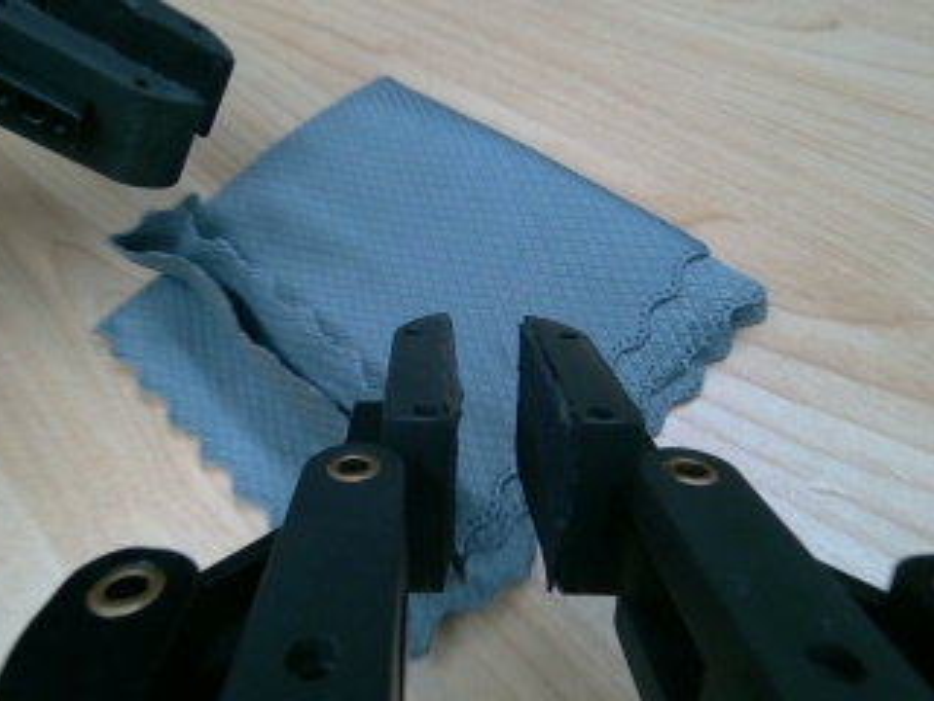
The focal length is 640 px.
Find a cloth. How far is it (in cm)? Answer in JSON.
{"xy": [398, 217], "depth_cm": 17.8}
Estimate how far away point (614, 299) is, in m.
0.15
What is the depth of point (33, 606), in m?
0.14
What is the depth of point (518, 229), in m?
0.17
